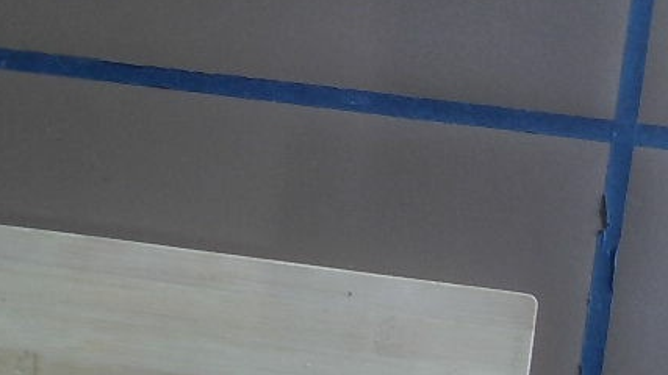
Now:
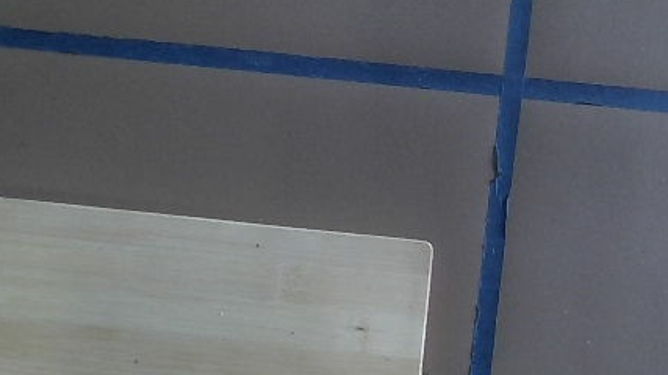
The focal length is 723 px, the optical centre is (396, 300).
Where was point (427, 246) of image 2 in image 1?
[532, 299]
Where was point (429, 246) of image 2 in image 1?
[534, 299]
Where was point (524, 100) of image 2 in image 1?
[637, 148]
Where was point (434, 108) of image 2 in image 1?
[539, 153]
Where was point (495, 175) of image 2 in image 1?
[603, 226]
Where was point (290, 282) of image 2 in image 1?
[382, 333]
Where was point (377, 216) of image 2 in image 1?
[475, 265]
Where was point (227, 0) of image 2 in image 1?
[325, 36]
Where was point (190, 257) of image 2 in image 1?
[277, 302]
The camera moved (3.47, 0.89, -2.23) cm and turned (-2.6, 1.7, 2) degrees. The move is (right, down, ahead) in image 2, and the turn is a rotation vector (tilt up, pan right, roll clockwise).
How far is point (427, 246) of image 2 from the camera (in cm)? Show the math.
In image 1: (532, 299)
Lens distortion: small
Without the rotation = (532, 299) rotated by (2.6, -1.7, -2) degrees = (509, 262)
Disparity in x = 509 - 427 = 82 px
Pixels from centre = 509 - 396 = 113 px
Depth = (focal length * move right - pixels from centre * move ahead) / disparity = (723 * 3.47 - 113 * (-2.23)) / 82 = (2508.81 - (-251.99)) / 82 = 2760.8 / 82 = 33.7 cm
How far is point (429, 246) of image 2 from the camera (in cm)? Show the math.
In image 1: (534, 299)
Lens distortion: small
Without the rotation = (534, 299) rotated by (2.6, -1.7, -2) degrees = (511, 262)
Disparity in x = 511 - 429 = 82 px
Pixels from centre = 511 - 396 = 115 px
Depth = (focal length * move right - pixels from centre * move ahead) / disparity = (723 * 3.47 - 115 * (-2.23)) / 82 = (2508.81 - (-256.45)) / 82 = 2765.26 / 82 = 33.7 cm
